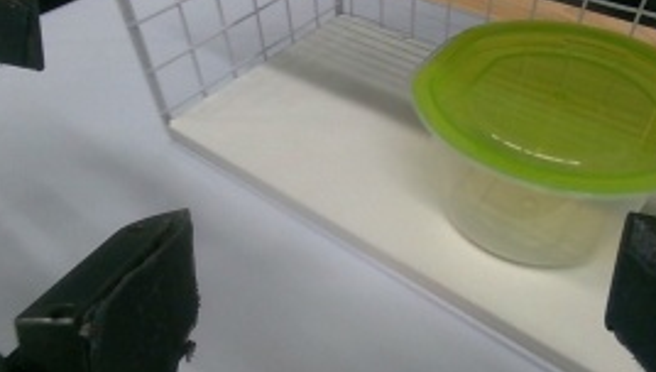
### How far is the green lid seen at column 564, row 135 from me, looking through this camera? Tell me briefly.
The camera is 18.5 centimeters from the green lid seen at column 564, row 135.

### I'm trying to figure out if point column 490, row 290 or point column 11, row 94 is closer to the camera. Which? Tell me briefly.
Point column 490, row 290 is closer to the camera.

### is the camera less than 41 centimeters away from point column 588, row 248
True or false?
True.

### How far does the green lid seen at column 564, row 135 sit from point column 490, row 290? Tell me briefly.
roughly 6.6 centimeters

### Let me know the depth of point column 143, row 84. Tell me briefly.
I'd say 35.9 centimeters.

### Answer this for the image: point column 123, row 89 closer to the camera than point column 20, row 248? True or false?
False.

### Give me the range from the camera to point column 52, row 177. Tell me briefly.
Point column 52, row 177 sits about 29.7 centimeters away.

